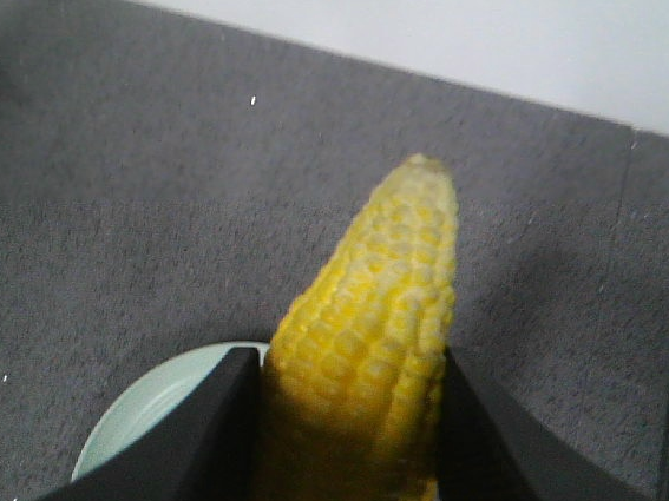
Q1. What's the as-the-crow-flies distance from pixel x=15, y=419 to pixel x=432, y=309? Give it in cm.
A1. About 40.4 centimetres.

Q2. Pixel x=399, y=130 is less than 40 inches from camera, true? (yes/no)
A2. Yes

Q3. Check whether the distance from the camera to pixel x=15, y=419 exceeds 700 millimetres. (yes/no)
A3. No

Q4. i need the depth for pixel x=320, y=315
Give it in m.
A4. Approximately 0.107 metres.

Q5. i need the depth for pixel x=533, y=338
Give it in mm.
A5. 413 millimetres, roughly.

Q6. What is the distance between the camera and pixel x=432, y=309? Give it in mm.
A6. Estimated at 106 millimetres.

